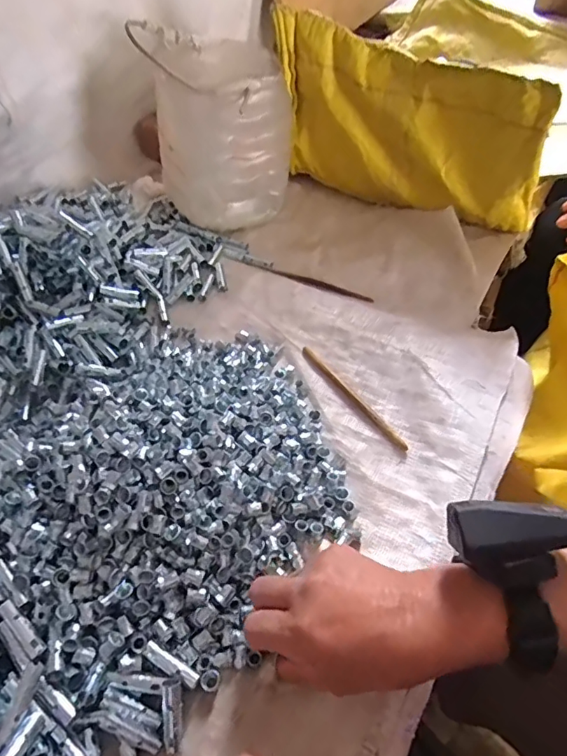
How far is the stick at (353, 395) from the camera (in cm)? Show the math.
Endpoints: (303, 348), (407, 451)
Actual size ≈ 13.9 cm
Apparent size = √((407 − 303)² + (451 − 348)²) = 146 px
Focal length ≈ 490 px
Depth = focal length × actual size ÷ apparent size = 490 × 13.9 ÷ 146 = 46.7 cm
